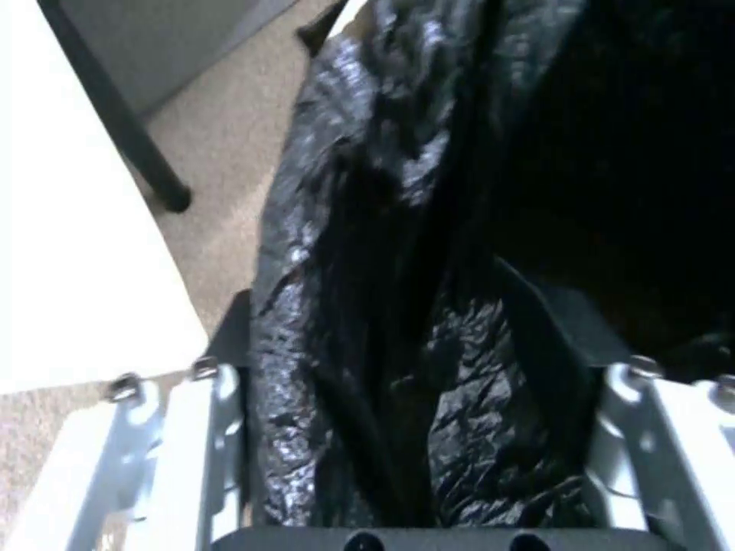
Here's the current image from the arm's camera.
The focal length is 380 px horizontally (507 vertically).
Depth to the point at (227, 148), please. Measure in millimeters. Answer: Depth: 424 mm.
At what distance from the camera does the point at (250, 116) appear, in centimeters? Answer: Close to 43.6 cm.
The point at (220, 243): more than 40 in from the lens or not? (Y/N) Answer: N
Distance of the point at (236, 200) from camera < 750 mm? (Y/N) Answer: Y
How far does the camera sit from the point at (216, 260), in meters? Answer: Looks like 0.401 m.
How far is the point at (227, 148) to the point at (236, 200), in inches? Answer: Roughly 2.1 in.
